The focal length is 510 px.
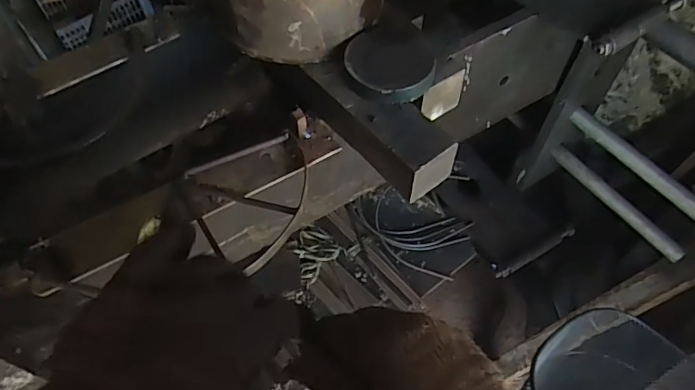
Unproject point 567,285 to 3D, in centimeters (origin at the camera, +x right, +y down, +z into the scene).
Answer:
(49.9, 20.7, 115.8)

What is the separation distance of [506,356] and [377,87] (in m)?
0.97

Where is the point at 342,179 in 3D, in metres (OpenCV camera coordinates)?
(-0.006, -0.019, 0.607)

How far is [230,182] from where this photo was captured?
451 millimetres

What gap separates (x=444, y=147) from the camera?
0.42 metres

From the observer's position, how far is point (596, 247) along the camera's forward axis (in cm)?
110.8

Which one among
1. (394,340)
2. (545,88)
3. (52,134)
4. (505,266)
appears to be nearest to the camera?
(394,340)

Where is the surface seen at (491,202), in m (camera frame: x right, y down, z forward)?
(0.305, 0.015, 1.081)

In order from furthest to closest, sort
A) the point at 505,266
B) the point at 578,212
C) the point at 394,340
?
the point at 578,212 → the point at 505,266 → the point at 394,340

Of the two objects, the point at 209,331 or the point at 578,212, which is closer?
the point at 209,331

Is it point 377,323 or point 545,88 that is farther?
point 545,88

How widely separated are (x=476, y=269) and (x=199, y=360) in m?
1.21

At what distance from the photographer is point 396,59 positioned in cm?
45.0

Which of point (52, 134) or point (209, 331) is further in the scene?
point (52, 134)

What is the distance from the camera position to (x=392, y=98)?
0.44 meters

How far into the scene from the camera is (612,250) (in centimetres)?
112.7

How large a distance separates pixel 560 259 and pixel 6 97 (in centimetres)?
108.0

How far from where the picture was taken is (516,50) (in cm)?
60.9

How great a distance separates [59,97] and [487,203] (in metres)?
0.83

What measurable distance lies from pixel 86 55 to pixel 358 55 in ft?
1.00

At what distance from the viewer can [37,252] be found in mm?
409

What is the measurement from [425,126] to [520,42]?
0.824 feet

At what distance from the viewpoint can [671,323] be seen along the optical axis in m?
0.91
